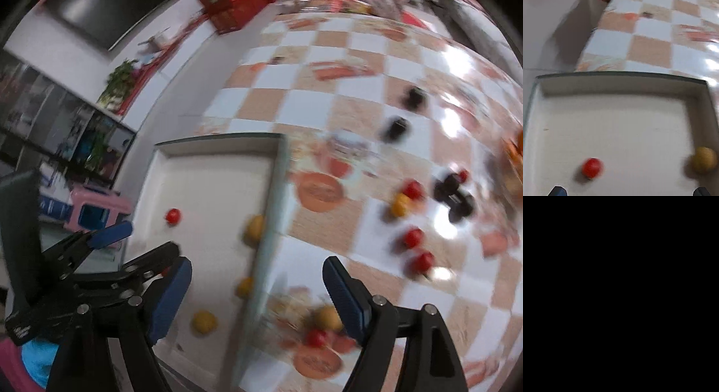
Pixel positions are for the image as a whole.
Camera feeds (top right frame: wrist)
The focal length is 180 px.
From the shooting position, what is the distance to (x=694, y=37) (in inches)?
11.74

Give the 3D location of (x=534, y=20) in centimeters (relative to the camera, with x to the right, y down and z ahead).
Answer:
(-70.0, -68.1, 124.3)

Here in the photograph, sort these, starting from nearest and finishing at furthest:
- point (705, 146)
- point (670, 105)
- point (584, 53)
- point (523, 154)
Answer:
1. point (523, 154)
2. point (705, 146)
3. point (670, 105)
4. point (584, 53)

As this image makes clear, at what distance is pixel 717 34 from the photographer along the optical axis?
1.037ft

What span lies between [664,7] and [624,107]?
269mm

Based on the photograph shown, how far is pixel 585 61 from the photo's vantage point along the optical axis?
0.248m

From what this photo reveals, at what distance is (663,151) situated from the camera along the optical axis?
0.599 feet

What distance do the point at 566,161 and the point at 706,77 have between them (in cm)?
22.7

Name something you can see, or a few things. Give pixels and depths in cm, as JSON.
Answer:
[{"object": "white tray", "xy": [616, 82], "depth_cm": 20.9}, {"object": "tan round fruit", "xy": [704, 159], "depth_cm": 15.8}]

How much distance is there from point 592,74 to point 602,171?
10.7 cm

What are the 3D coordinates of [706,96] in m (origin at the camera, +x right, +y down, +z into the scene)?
(0.103, -0.006, 0.199)

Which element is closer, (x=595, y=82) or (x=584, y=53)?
(x=595, y=82)

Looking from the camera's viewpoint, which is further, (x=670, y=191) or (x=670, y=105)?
(x=670, y=105)

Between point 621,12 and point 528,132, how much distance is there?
275mm

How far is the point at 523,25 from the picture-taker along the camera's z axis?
47.73 inches

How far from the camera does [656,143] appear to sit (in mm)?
187

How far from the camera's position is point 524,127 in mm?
161

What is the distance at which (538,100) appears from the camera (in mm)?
198
